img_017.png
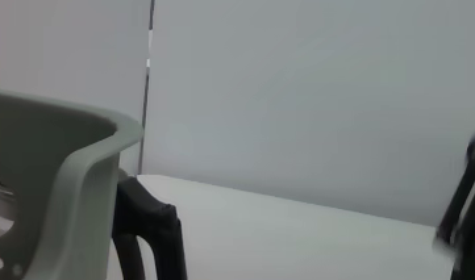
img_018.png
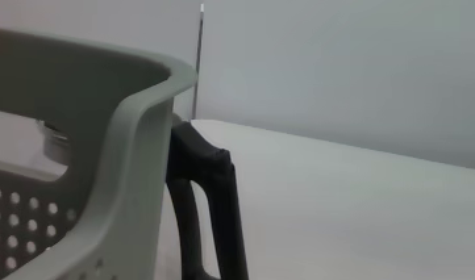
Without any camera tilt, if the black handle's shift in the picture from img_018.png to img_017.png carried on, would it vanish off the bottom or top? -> Bottom
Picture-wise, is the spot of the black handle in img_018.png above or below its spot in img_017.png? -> Above
